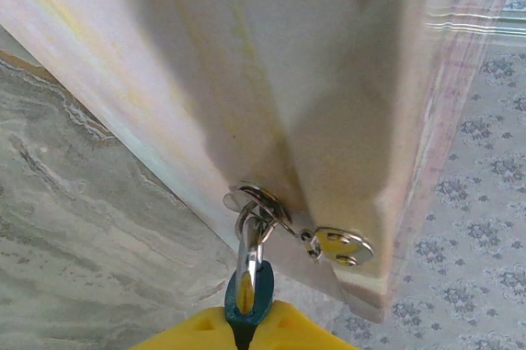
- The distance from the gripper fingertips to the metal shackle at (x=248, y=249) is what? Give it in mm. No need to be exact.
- 22 millimeters
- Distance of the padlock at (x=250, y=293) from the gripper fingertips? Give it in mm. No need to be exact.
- 15 millimeters
